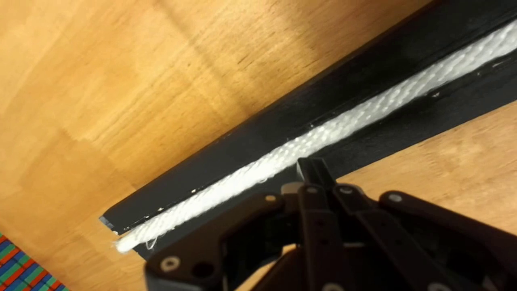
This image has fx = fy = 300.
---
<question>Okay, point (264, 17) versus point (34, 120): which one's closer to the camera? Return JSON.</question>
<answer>{"answer": "point (264, 17)"}</answer>
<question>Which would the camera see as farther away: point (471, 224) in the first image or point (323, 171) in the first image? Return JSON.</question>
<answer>{"answer": "point (323, 171) in the first image"}</answer>
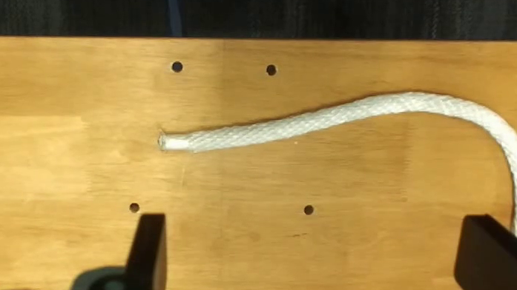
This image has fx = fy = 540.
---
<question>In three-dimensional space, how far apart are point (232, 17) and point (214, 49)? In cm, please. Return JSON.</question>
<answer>{"answer_cm": 77.3}</answer>
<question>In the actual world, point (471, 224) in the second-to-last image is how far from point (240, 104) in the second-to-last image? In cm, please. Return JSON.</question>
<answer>{"answer_cm": 19.2}</answer>
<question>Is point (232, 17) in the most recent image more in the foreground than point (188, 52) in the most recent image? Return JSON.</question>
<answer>{"answer": false}</answer>
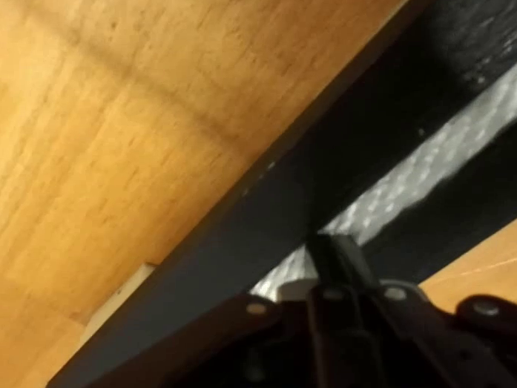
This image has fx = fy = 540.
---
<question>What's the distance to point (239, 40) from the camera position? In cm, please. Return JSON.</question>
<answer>{"answer_cm": 19.7}</answer>
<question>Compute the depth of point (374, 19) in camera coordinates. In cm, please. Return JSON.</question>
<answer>{"answer_cm": 18.9}</answer>
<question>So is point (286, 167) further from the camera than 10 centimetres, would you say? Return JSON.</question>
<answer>{"answer": true}</answer>
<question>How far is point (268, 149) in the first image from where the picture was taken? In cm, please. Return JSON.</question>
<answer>{"answer_cm": 21.0}</answer>
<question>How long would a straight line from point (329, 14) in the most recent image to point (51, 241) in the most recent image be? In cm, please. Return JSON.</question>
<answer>{"answer_cm": 16.8}</answer>
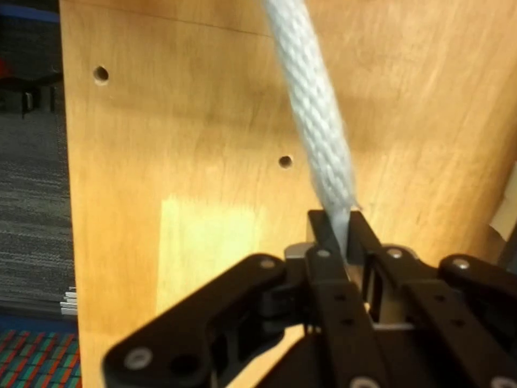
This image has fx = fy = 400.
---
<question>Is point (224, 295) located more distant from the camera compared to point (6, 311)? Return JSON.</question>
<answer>{"answer": false}</answer>
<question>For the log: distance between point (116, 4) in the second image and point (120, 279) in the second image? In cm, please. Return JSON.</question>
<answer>{"answer_cm": 115.4}</answer>
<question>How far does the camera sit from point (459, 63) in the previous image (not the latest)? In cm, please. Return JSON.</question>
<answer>{"answer_cm": 13.9}</answer>
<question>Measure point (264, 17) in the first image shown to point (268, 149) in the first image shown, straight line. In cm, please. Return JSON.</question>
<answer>{"answer_cm": 9.9}</answer>
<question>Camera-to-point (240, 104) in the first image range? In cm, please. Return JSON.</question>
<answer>{"answer_cm": 26.1}</answer>
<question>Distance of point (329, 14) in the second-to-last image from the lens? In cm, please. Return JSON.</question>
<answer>{"answer_cm": 18.9}</answer>
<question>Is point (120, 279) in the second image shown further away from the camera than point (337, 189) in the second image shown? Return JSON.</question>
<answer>{"answer": false}</answer>
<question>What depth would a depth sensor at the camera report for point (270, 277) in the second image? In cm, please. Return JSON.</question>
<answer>{"answer_cm": 51.4}</answer>
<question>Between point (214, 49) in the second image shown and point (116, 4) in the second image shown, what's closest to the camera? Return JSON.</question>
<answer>{"answer": "point (214, 49) in the second image shown"}</answer>
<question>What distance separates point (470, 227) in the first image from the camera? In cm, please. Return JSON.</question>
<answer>{"answer_cm": 10.2}</answer>
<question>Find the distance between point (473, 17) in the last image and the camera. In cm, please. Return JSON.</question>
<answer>{"answer_cm": 23.5}</answer>
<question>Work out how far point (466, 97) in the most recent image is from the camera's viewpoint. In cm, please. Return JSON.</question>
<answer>{"answer_cm": 25.6}</answer>
